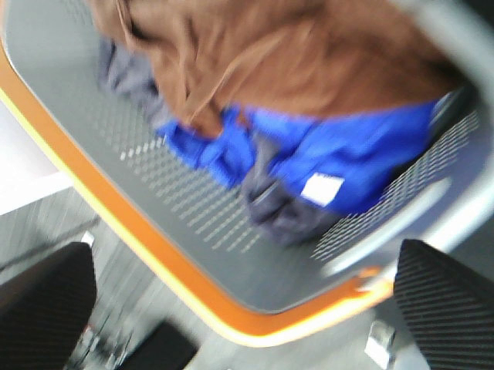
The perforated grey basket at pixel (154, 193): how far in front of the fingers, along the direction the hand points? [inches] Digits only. 8.9
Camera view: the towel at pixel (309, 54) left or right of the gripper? right
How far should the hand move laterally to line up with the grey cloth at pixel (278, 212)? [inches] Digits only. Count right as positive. 1.5
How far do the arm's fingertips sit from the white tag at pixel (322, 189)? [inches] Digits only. 9.4
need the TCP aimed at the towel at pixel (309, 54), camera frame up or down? up
